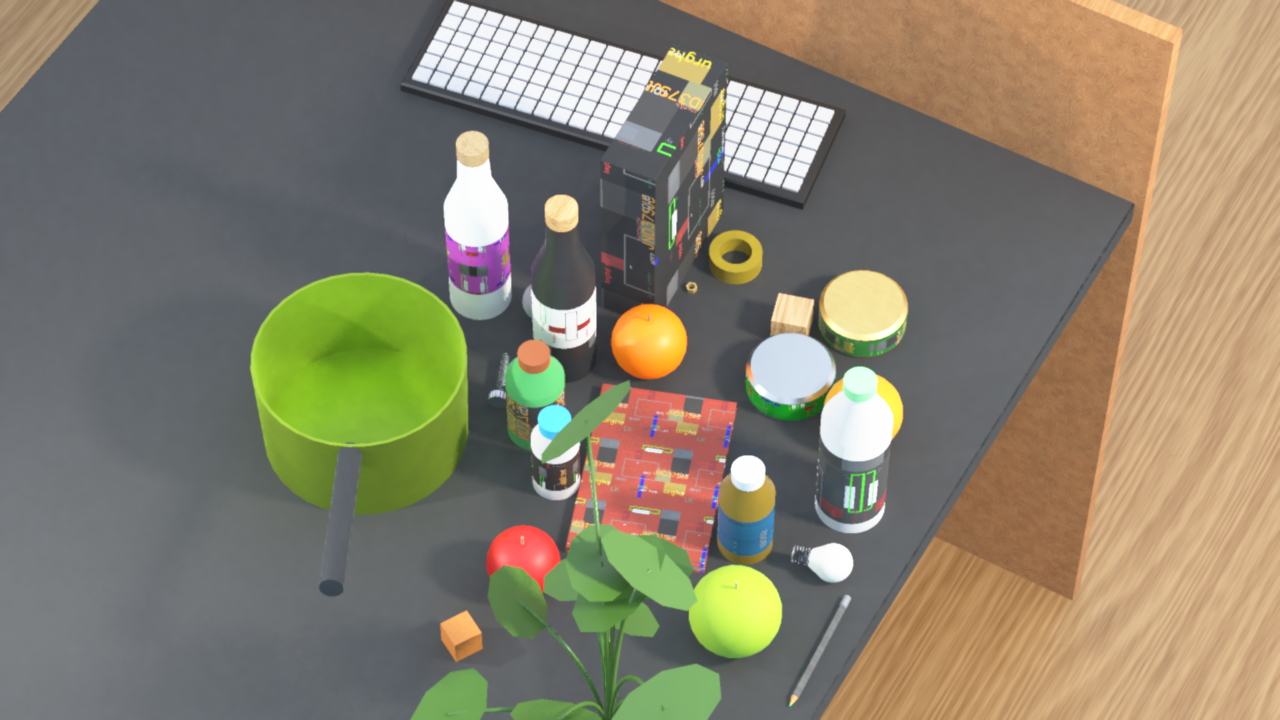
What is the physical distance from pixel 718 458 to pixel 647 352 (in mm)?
121

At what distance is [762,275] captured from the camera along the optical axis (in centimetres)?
352.3

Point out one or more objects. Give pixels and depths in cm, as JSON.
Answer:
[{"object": "bottle", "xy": [531, 389], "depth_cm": 332.8}]

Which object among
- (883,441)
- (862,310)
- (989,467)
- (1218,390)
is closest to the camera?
(883,441)

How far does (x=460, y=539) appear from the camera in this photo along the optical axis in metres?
3.339

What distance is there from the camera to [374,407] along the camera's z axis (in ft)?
11.230

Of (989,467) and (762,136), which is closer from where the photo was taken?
(762,136)

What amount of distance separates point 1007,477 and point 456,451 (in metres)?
0.896

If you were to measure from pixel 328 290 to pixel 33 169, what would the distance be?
402mm

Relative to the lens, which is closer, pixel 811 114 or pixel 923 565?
pixel 811 114

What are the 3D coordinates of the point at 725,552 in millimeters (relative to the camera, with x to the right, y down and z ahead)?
(79, 178, 3320)

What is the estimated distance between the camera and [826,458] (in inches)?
128.73

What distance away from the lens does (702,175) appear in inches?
135.73

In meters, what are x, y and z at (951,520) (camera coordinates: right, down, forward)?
(0.361, 0.186, 4.167)

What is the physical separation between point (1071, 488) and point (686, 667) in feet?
3.780

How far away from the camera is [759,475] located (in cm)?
323.8

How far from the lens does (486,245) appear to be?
339.9 centimetres

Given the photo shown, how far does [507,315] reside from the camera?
3493mm
